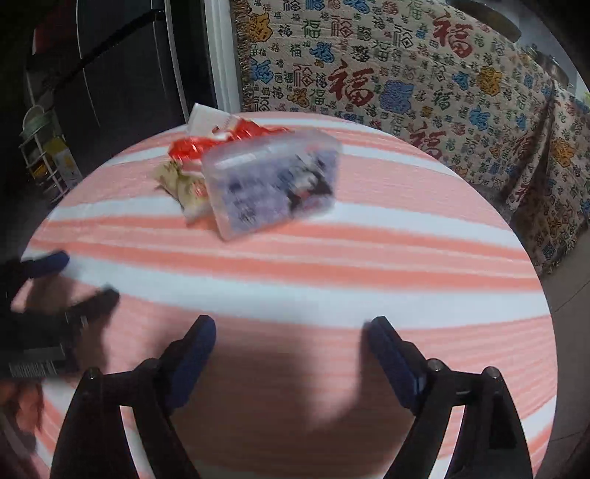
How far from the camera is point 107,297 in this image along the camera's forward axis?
0.120 metres

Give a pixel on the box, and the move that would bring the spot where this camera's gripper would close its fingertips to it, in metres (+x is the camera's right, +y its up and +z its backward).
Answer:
[273,184], offset (-0.012, 0.077, -0.001)

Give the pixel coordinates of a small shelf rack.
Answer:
(48, 158)

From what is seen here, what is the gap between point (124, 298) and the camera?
0.121 metres

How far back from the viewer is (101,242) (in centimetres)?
15.1

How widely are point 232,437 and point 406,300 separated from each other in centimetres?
12.4

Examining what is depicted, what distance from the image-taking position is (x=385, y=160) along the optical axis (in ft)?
0.754

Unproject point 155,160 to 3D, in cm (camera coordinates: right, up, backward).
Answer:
(-17.4, 11.8, -23.4)

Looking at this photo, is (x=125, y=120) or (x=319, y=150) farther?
(x=125, y=120)

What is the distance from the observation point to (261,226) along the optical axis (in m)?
0.150

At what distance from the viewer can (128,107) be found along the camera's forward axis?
487 millimetres

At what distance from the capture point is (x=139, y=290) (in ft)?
0.411

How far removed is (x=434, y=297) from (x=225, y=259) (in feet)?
0.456

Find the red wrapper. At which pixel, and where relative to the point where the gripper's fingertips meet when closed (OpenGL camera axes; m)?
[192,147], offset (-0.072, 0.112, -0.009)

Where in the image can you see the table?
(516, 307)

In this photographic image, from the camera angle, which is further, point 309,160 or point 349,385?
point 309,160

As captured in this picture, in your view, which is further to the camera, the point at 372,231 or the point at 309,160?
the point at 372,231

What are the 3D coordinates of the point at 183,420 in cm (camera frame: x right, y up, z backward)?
(-5.4, -8.4, -8.2)

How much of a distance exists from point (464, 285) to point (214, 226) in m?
0.191

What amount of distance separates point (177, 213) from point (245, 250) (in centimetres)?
7.6

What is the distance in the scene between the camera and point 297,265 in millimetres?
140
